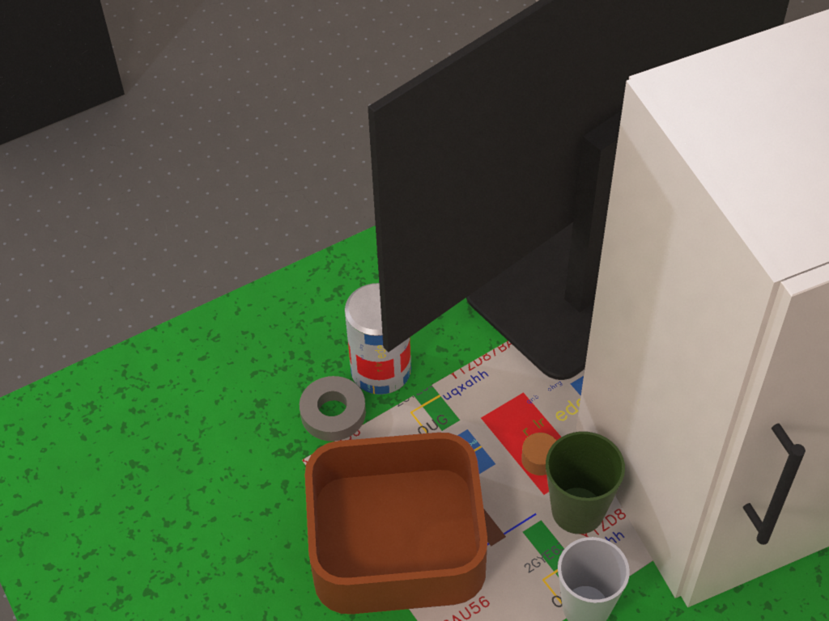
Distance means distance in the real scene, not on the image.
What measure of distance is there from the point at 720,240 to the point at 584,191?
41.6cm

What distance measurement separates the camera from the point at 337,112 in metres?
2.633

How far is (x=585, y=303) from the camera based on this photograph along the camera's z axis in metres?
1.595

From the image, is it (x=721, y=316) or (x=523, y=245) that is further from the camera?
(x=523, y=245)

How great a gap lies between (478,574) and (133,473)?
0.386 meters

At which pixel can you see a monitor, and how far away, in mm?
[522, 165], 1351 mm

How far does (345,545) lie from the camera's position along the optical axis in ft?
4.745

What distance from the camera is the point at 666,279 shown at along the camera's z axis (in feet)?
3.798

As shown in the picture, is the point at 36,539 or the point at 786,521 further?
the point at 36,539

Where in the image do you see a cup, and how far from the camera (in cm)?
[583,477], 146.4 cm

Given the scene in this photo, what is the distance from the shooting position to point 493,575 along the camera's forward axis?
1.427m

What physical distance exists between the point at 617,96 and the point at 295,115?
51.88 inches

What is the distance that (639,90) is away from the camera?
1092 mm

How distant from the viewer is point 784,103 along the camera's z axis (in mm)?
1083

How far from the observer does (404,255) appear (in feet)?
4.296

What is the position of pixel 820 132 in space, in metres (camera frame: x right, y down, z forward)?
(0.303, -0.133, 1.065)

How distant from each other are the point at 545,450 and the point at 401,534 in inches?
6.78

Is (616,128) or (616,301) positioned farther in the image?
(616,128)

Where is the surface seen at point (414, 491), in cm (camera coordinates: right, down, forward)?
(0.0, 18.7, 148.1)
